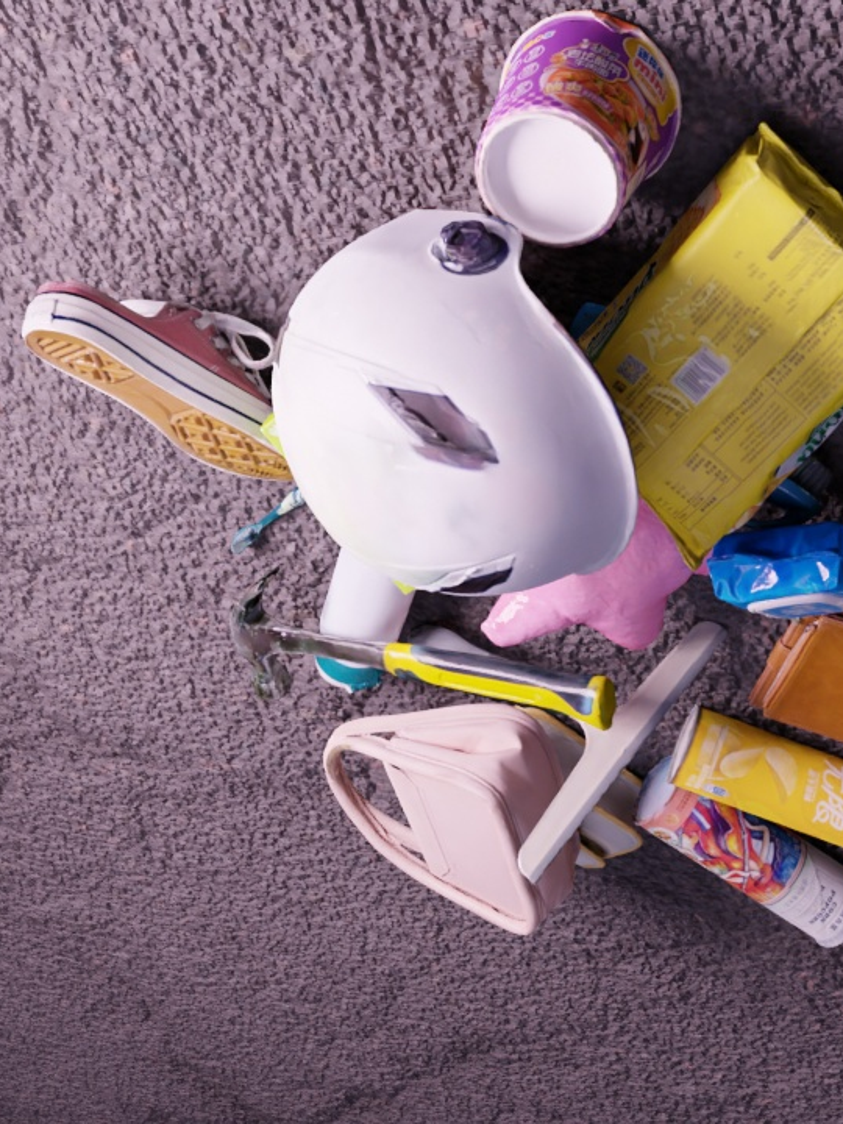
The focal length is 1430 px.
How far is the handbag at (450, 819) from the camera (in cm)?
121.0
